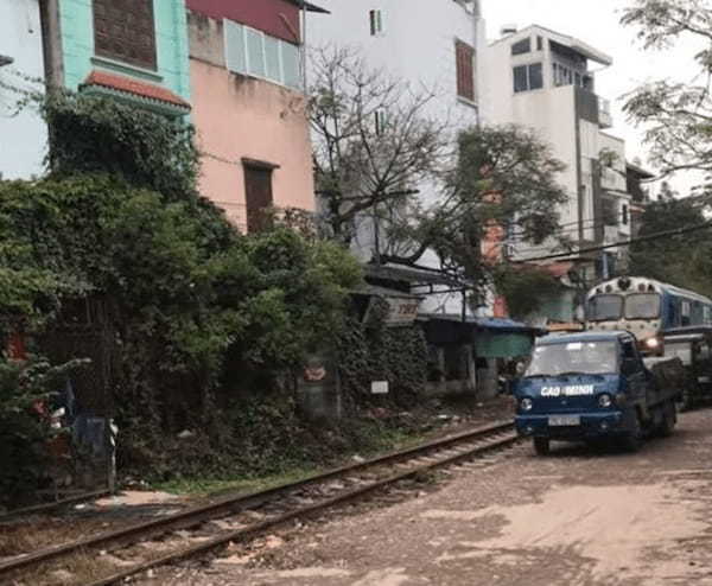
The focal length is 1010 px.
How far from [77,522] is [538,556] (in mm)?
5637

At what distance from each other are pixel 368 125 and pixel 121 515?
1917cm

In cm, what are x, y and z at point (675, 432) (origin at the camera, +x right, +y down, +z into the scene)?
(634, 276, 1997)

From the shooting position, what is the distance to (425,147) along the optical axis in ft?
95.1

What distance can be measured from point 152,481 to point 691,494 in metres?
7.51

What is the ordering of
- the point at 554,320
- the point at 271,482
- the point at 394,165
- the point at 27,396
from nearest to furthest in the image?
the point at 27,396 < the point at 271,482 < the point at 394,165 < the point at 554,320

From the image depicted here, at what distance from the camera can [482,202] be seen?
29.4 m

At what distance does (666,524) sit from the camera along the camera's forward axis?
406 inches

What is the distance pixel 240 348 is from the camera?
17844 millimetres

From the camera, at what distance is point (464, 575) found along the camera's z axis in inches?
336

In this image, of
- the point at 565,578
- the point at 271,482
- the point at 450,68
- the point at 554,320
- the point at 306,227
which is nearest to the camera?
the point at 565,578

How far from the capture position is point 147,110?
754 inches

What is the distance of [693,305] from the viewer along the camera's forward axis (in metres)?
34.6

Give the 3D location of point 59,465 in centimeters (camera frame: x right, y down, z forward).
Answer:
(-404, 236, 1375)

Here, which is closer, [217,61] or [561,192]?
[217,61]

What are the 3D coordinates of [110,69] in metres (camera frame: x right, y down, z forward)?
(-4.90, -4.47, 20.12)

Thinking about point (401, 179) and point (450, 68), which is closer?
point (401, 179)

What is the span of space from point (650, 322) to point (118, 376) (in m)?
19.0

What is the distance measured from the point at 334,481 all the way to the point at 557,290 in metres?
29.0

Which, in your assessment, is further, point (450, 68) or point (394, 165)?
point (450, 68)

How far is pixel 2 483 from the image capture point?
1273 centimetres

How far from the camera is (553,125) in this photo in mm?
50344

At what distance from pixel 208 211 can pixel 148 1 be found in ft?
17.1
